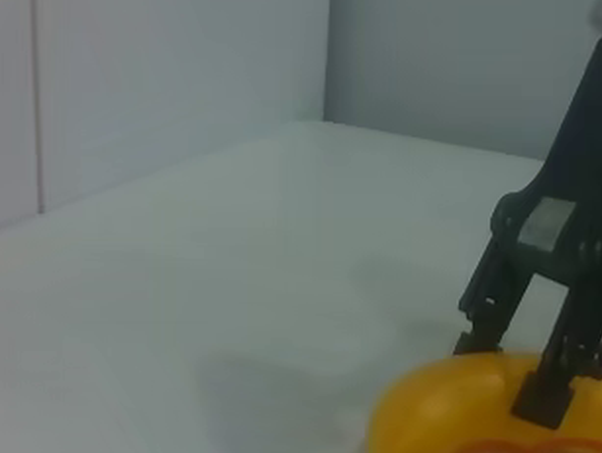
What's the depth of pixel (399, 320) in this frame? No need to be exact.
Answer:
around 61 centimetres
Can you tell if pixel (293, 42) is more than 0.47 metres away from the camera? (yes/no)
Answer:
yes
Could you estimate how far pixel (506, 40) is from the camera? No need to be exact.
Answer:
around 101 centimetres
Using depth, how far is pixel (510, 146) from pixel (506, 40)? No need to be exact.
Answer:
around 9 centimetres
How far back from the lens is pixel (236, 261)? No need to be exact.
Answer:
around 68 centimetres
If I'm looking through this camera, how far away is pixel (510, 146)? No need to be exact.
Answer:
around 103 centimetres
